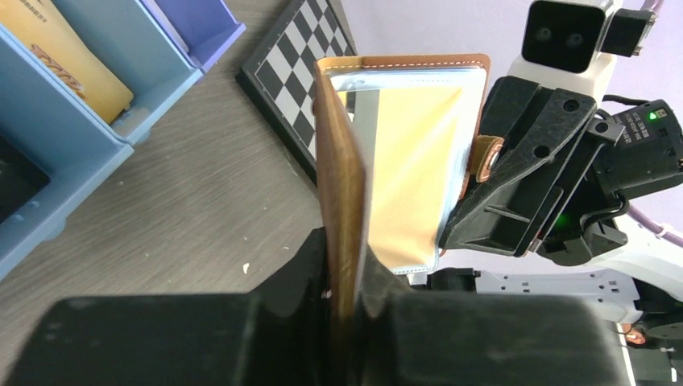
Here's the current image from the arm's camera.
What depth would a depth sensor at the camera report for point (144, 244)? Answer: It's 242 mm away.
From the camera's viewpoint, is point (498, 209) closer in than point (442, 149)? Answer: No.
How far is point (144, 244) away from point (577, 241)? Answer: Around 347 mm, point to point.
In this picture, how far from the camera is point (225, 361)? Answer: It's 31 mm away.
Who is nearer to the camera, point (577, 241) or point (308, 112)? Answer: Point (577, 241), I think.
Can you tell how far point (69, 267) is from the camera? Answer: Roughly 200 mm.
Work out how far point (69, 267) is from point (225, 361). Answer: About 226 mm, straight-line.
